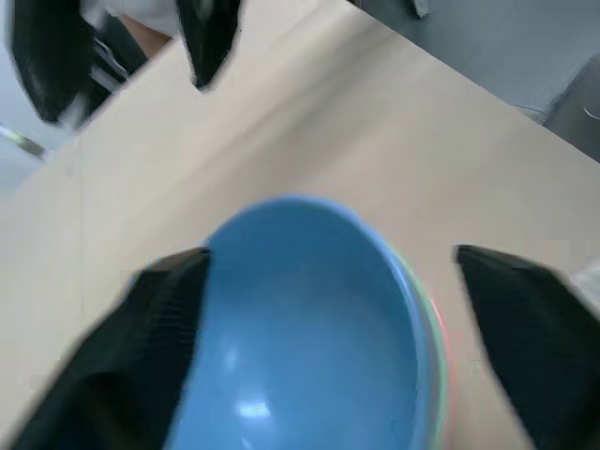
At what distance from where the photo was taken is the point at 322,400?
6.49 inches

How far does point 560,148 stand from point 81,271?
0.443 m

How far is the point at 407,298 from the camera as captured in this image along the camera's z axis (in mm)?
124

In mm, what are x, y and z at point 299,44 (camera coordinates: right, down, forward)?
(0, -177, 357)

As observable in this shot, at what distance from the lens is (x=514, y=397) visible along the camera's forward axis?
0.074 meters

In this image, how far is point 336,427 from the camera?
0.513 ft

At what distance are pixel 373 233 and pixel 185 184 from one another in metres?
0.247

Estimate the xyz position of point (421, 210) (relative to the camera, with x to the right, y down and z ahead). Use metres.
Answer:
(0.065, -0.009, 0.199)

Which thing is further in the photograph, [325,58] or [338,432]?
[325,58]

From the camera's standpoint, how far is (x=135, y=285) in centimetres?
7.4

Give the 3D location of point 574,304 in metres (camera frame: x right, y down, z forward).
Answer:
(0.050, 0.014, 0.066)

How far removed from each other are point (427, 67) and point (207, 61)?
0.173 m

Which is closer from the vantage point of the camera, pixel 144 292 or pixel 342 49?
pixel 144 292

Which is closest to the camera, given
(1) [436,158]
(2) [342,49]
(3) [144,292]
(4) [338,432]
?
(3) [144,292]

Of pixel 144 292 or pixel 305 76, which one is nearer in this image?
pixel 144 292

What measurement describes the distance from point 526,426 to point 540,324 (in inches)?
0.82

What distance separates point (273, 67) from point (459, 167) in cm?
23.2

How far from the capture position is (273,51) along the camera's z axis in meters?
0.377

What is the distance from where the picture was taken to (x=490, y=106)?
0.697 feet

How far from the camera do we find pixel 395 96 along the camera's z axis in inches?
10.14

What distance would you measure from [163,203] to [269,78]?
0.162 m

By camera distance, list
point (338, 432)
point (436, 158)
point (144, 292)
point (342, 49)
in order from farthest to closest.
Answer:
1. point (342, 49)
2. point (436, 158)
3. point (338, 432)
4. point (144, 292)

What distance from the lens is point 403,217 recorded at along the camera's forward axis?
0.200 m
